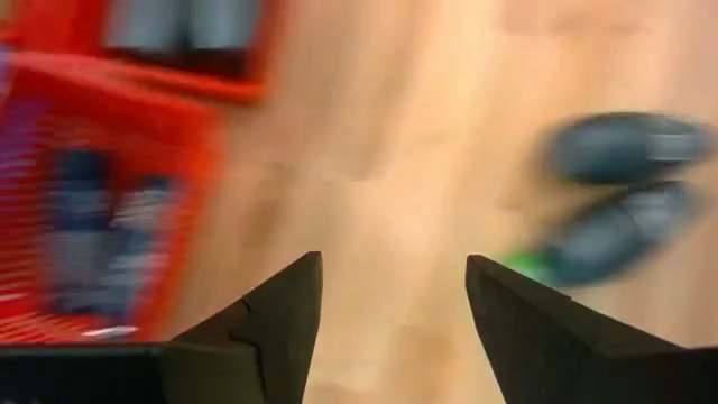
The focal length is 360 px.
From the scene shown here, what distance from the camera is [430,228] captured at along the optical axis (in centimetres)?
23.7

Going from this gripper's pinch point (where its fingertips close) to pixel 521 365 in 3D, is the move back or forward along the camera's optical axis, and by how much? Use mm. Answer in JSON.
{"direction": "back", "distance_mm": 32}

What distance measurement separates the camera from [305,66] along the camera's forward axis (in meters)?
0.243

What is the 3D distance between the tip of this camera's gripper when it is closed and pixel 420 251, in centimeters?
12.9

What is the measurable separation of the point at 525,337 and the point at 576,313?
1.1 centimetres

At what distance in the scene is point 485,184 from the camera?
0.791 feet

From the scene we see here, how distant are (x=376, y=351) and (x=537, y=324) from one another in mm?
175

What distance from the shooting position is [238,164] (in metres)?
0.235

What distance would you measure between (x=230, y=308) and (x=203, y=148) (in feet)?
0.608

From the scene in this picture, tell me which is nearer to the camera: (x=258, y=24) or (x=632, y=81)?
(x=258, y=24)

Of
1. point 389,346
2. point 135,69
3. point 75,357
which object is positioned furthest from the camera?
point 389,346

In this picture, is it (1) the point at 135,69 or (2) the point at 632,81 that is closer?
(1) the point at 135,69

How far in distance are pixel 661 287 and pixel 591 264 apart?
8.6 centimetres

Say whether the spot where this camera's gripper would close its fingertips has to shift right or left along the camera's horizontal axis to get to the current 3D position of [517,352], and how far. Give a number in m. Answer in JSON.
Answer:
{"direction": "right", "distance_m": 0.024}

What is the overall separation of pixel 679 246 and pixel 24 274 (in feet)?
1.356

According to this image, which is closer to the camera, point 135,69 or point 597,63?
point 135,69

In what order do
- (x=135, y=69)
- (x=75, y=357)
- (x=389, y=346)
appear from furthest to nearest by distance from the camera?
(x=389, y=346) > (x=135, y=69) > (x=75, y=357)

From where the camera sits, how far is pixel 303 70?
0.242 m

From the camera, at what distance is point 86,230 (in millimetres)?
207

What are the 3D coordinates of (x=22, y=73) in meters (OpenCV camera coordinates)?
(-0.171, -0.067, 0.181)

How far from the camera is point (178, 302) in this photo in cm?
22.6

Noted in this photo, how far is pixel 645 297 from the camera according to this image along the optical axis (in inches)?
9.41

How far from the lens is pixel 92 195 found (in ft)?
0.669

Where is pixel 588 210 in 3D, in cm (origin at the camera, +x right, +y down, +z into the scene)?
(14.3, 0.3, 22.9)

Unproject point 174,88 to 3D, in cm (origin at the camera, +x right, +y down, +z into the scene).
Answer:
(-9.9, -6.2, 19.1)

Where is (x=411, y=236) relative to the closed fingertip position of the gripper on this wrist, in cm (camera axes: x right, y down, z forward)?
(2.2, 0.1, 12.7)

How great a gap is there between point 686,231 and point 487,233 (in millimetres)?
137
